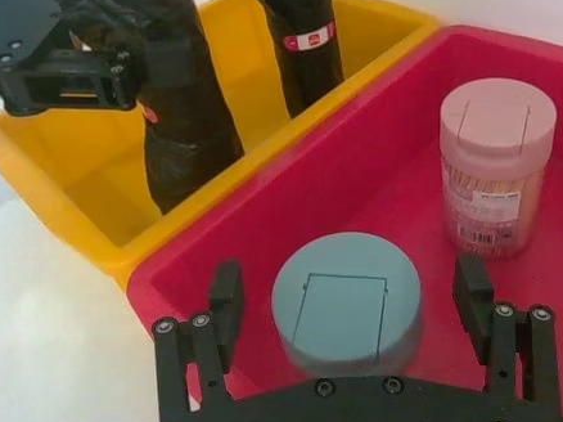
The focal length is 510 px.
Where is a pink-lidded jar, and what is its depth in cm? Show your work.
Location: (496, 165)
Opposite edges: (441, 159), (544, 174)
Size in pixels = sqrt((544 - 441)^2 + (174 - 159)^2) = 104 px
Real size: about 4.5 cm
Distance from the camera = focal length * real size / size in pixels = 510 * 4.5 / 104 = 22.1 cm
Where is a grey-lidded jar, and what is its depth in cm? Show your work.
Location: (347, 330)
Opposite edges: (271, 303), (420, 303)
Size in pixels = 420 - 271 = 149 px
Real size: about 4.9 cm
Distance from the camera = focal length * real size / size in pixels = 510 * 4.9 / 149 = 16.8 cm
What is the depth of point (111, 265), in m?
0.203
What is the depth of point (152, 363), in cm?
25.1
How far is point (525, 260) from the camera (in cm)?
25.5
